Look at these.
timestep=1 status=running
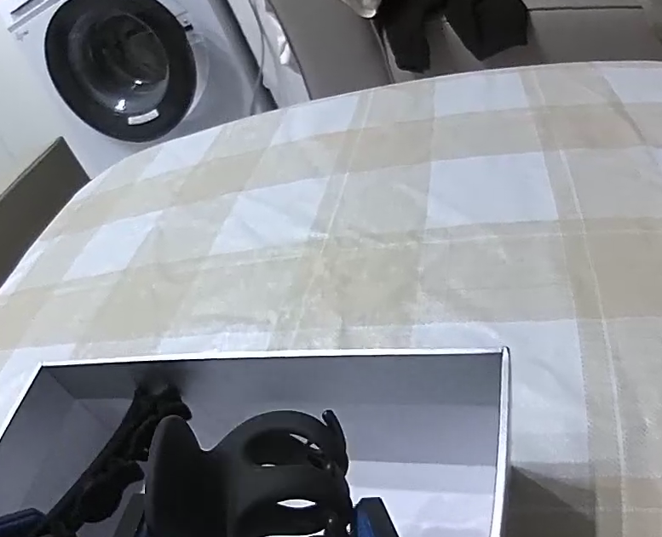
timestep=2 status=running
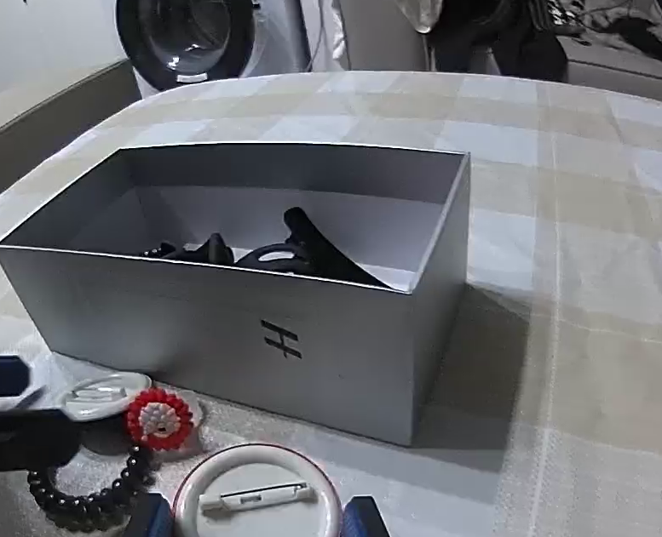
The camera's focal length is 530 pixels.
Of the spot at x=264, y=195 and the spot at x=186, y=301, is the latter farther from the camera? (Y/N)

N.

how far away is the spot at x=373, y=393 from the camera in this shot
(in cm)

About 15.9 centimeters.

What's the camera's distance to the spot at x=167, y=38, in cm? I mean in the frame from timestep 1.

About 116.6 centimeters.

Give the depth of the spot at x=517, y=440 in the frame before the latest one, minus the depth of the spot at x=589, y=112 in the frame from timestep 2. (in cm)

-24.8 centimeters.

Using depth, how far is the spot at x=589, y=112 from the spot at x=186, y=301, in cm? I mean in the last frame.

About 41.7 centimeters.

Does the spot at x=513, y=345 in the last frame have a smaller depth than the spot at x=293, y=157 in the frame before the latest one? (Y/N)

Y.

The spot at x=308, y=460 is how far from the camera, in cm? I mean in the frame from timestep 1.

About 12.2 centimeters.

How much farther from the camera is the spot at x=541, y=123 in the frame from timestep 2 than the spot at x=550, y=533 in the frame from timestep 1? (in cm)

25.7 centimeters.

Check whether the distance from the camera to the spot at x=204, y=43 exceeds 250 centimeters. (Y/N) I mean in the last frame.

N.

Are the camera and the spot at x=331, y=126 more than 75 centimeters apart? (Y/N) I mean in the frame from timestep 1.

N.

